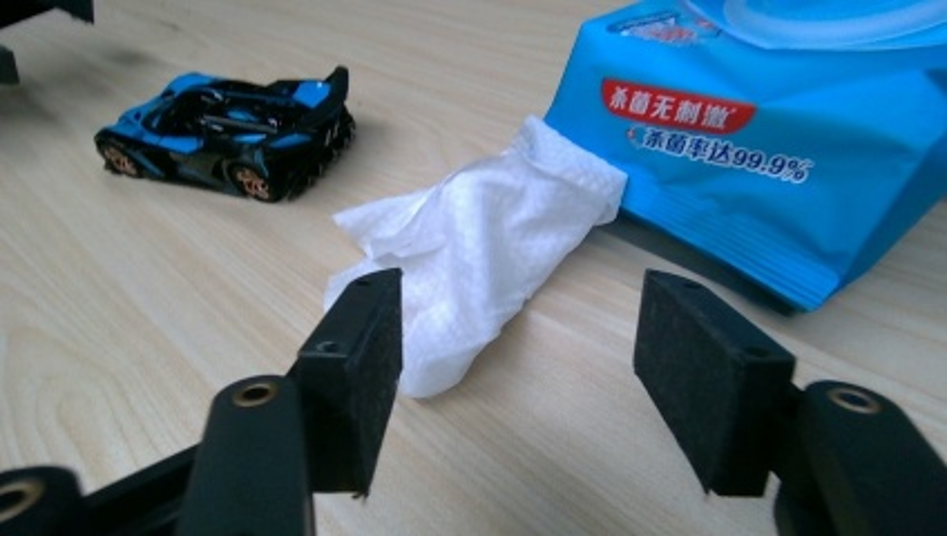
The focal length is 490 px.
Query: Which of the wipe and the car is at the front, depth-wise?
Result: The wipe is closest.
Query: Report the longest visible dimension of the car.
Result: Best guess, 0.13 m.
